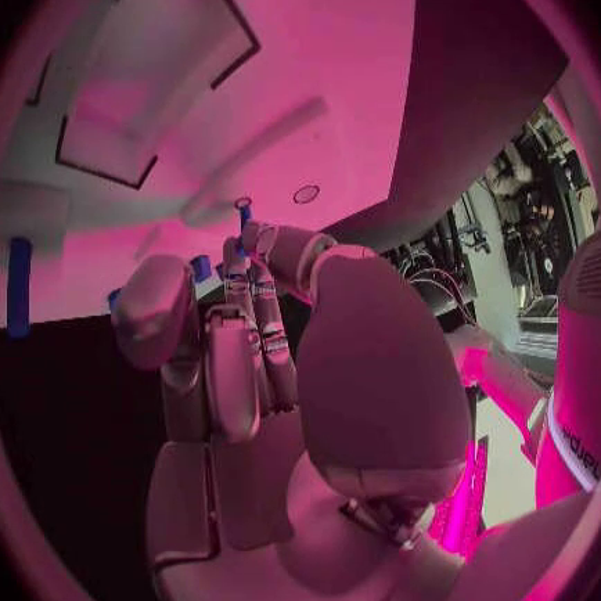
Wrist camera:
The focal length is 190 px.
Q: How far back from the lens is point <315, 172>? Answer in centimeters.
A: 12.4 centimeters
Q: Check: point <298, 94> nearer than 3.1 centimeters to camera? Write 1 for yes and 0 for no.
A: 0
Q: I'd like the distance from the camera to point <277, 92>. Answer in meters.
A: 0.063 meters
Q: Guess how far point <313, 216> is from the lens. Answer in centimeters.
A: 18.9 centimeters
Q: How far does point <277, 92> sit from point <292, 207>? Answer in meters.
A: 0.092 meters
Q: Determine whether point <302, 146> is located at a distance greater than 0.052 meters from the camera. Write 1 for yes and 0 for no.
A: 1
